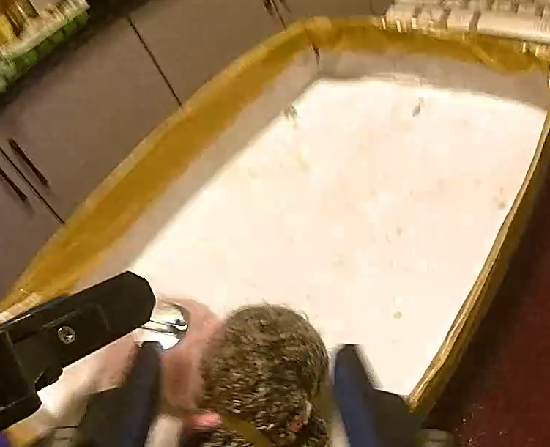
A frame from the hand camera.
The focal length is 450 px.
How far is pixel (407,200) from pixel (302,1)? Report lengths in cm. 97.3 centimetres
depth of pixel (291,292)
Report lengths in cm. 18.2 centimetres
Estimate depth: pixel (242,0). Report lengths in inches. 36.8 inches
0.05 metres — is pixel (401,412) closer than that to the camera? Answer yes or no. no
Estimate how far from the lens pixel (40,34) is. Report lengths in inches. 28.4 inches
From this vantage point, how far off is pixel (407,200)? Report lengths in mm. 195 millimetres
